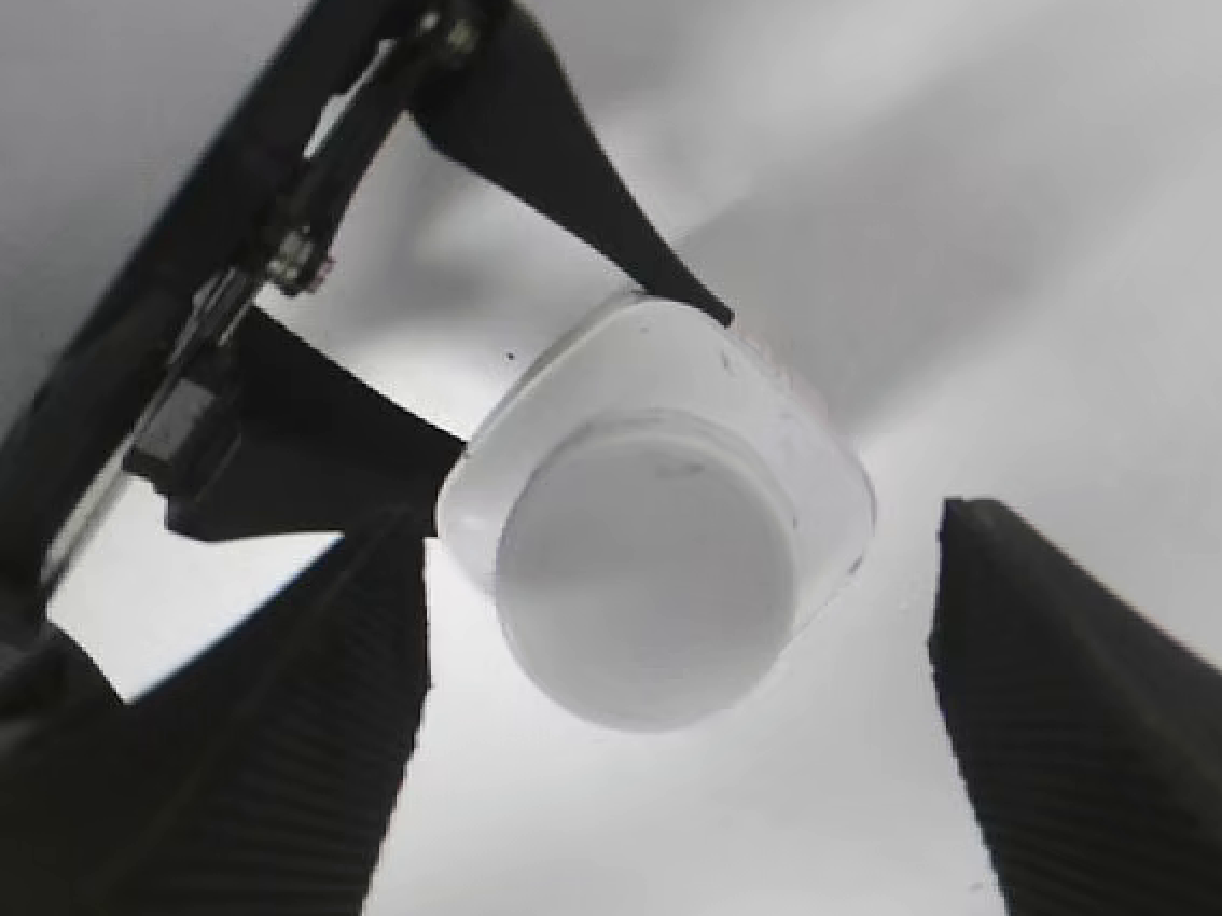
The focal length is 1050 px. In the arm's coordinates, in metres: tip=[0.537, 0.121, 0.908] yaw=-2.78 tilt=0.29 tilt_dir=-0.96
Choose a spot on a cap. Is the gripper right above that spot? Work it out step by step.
Cap: pixel (641, 570)
Where the gripper would land: (691, 540)
Error right in the picture ≈ -0.007 m
Error up in the picture ≈ -0.004 m
Picture right, in the arm's axes = (cos(yaw), sin(yaw)) = (cos(-2.78), sin(-2.78)) = (-0.935, -0.354)
Picture up, in the arm's axes = (-sin(yaw), cos(yaw)) = (0.354, -0.935)
Move = error right × picture right + error up × picture up = -0.007 × (-0.935, -0.354) + (-0.004) × (0.354, -0.935) = (0.005, 0.006) m
Target = tip + move = (0.537, 0.121) + (0.005, 0.006) = (0.542, 0.127) m
Length of the move = √(0.005² + 0.006²) = 0.008 m
Lined up (within 0.02 m)? 0.008 < 0.02, so yes
